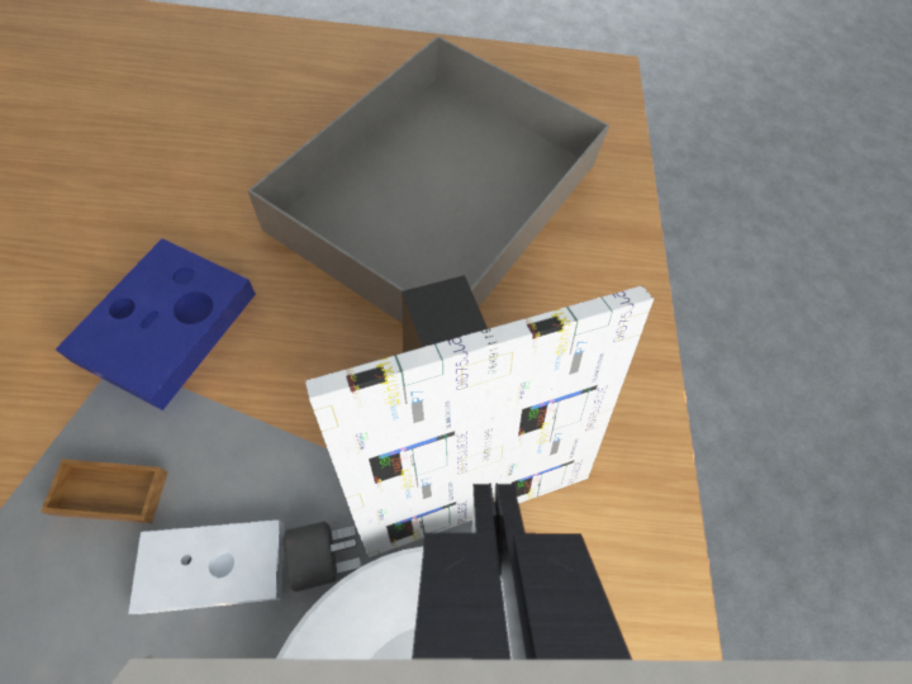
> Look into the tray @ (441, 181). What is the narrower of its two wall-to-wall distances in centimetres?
21 centimeters
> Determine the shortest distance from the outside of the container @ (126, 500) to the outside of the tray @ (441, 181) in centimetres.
21 centimeters
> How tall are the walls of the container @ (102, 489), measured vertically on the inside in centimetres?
1 centimeter
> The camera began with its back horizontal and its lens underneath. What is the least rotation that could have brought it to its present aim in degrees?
28°
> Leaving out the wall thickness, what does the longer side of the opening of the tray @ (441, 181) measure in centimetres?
27 centimeters
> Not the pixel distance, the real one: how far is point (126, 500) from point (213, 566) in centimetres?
8 centimeters
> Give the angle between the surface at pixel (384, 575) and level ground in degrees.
57°
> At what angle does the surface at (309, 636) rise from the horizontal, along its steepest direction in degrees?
58°
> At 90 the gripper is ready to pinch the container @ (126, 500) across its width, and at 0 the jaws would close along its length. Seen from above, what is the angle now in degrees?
4°
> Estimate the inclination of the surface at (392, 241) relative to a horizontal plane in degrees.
0°
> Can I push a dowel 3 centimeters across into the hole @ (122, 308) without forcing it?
nope
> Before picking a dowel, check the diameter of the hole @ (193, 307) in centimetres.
3 centimeters
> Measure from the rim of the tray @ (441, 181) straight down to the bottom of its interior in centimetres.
5 centimeters
